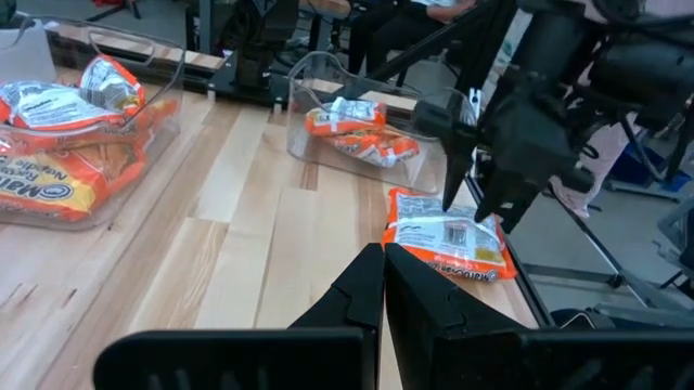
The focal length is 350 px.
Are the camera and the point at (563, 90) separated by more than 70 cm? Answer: No
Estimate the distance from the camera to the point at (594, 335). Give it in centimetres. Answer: 3 cm
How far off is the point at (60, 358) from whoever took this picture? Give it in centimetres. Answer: 23 cm
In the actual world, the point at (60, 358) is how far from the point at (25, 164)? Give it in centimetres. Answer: 18 cm
